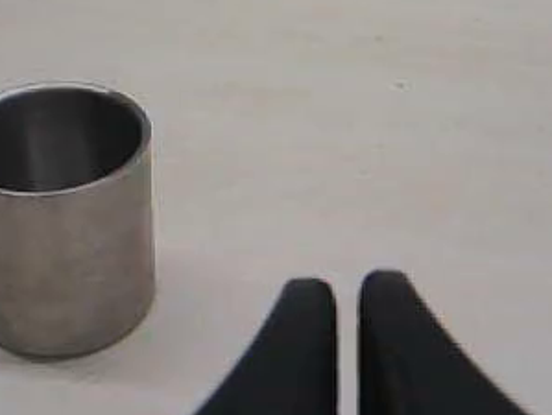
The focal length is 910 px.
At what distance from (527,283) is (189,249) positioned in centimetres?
15.1

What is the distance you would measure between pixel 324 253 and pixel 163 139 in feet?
0.372

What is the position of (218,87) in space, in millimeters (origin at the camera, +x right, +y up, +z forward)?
(-32, 68, 513)

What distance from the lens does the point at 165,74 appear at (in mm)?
518

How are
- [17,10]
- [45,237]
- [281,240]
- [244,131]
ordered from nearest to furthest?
[45,237]
[281,240]
[244,131]
[17,10]

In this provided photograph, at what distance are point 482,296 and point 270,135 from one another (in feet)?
0.479

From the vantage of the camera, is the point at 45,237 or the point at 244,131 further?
the point at 244,131

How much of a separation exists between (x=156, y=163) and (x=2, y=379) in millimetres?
142

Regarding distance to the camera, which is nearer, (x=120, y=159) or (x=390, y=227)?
(x=120, y=159)

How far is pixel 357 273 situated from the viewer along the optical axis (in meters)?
0.404

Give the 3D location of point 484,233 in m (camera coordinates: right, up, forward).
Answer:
(0.099, -0.012, 0.431)

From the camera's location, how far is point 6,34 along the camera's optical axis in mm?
537

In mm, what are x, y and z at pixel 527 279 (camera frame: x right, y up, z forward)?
(112, -32, 408)

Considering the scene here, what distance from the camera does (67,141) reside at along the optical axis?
365 mm

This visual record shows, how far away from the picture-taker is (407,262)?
412 millimetres

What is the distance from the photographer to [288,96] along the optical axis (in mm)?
511

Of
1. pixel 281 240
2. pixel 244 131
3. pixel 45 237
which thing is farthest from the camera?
pixel 244 131

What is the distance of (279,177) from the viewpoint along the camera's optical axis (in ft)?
1.488

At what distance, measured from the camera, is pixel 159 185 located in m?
0.442

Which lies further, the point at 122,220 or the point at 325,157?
the point at 325,157

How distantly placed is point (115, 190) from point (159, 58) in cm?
23.2

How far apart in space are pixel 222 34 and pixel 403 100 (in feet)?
0.407

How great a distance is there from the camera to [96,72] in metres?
0.514
